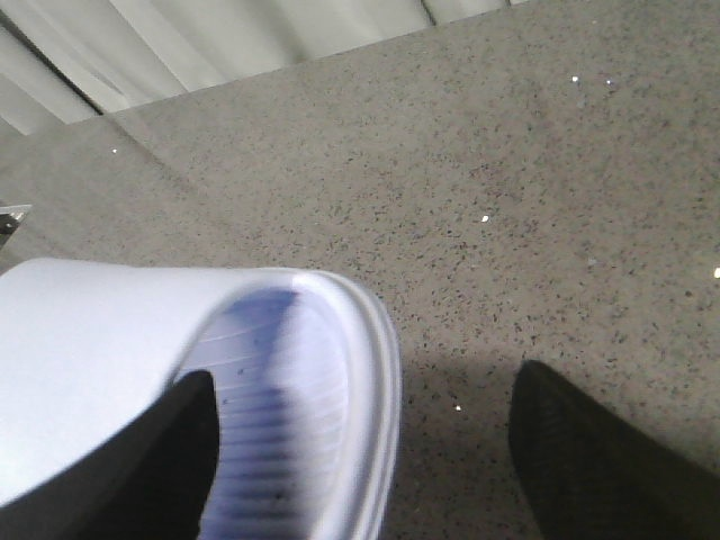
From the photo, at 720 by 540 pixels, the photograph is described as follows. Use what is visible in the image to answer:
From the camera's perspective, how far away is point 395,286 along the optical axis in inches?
13.94

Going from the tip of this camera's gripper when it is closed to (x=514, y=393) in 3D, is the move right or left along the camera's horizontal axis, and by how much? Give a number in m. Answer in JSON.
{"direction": "right", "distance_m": 0.030}

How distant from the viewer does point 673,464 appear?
0.249ft

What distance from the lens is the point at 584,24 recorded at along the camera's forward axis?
0.41m

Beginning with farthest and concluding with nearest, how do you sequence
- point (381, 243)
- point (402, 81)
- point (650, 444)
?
point (402, 81) > point (381, 243) > point (650, 444)

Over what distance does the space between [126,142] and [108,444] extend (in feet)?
2.43

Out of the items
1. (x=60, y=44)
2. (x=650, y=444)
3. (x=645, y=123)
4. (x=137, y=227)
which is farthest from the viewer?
(x=60, y=44)

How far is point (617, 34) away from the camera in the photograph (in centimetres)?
38.9

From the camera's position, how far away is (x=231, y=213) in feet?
1.67

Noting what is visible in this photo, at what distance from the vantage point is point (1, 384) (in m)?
0.15

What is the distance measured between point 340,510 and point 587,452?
62 millimetres

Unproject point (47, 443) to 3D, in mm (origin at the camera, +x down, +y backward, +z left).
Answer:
(45, -134, 76)

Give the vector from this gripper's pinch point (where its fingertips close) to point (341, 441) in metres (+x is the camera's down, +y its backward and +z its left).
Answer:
(0.013, -0.018, 0.006)

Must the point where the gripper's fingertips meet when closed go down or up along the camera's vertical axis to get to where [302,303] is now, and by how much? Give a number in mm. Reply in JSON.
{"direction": "up", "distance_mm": 19}

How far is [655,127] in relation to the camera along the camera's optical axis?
32.6cm

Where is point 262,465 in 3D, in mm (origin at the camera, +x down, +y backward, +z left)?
(58, -154, 28)

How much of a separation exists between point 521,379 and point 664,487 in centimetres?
4.0

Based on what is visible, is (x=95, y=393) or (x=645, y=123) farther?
(x=645, y=123)

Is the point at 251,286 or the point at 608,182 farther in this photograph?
the point at 608,182

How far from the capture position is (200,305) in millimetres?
147

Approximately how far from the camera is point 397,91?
487mm

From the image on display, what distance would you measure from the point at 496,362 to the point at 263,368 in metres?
0.16

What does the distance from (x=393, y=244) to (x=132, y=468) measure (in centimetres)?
30.6

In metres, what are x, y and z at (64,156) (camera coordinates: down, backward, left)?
(-0.154, -0.843, 0.454)

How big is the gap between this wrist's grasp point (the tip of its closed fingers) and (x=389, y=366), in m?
0.03

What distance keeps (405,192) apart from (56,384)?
29.2 cm
